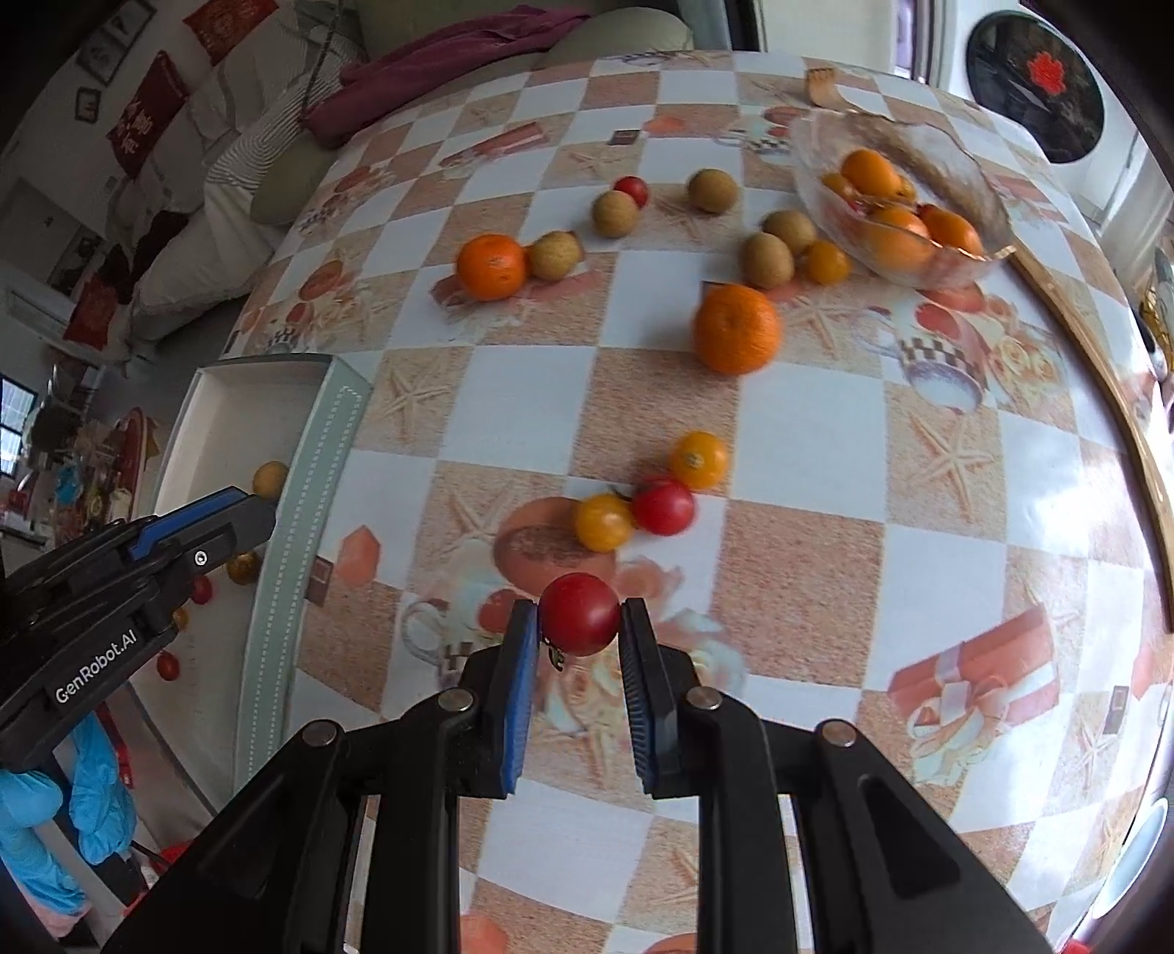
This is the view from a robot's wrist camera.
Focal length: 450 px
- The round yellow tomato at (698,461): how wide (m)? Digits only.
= 0.020
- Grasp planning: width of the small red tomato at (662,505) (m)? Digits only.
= 0.022
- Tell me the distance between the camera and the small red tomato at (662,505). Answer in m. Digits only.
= 0.153
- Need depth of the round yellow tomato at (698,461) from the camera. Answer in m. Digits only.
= 0.152
